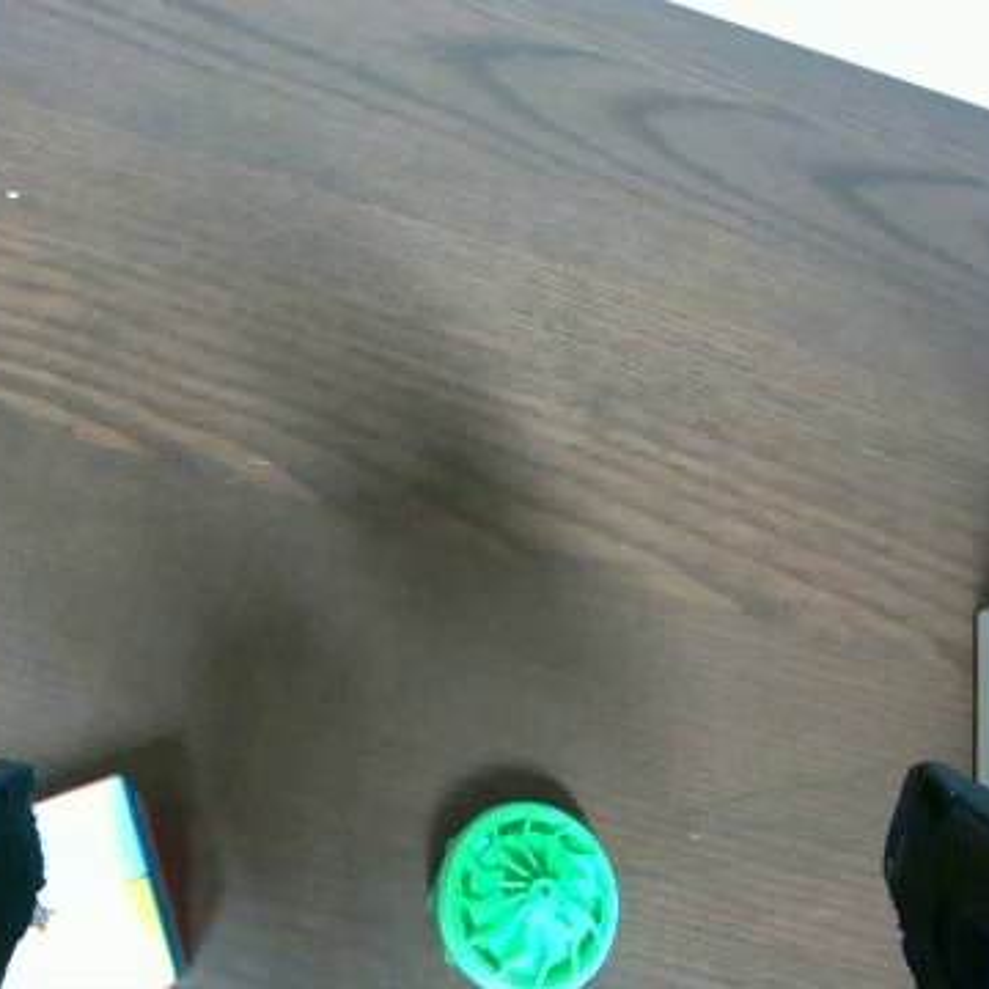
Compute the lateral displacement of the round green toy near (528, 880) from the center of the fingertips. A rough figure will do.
From here, 22 mm right.
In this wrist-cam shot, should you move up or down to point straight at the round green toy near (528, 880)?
Down from the camera's view.
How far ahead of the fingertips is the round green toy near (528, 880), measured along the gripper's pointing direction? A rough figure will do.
Looks like 107 mm.
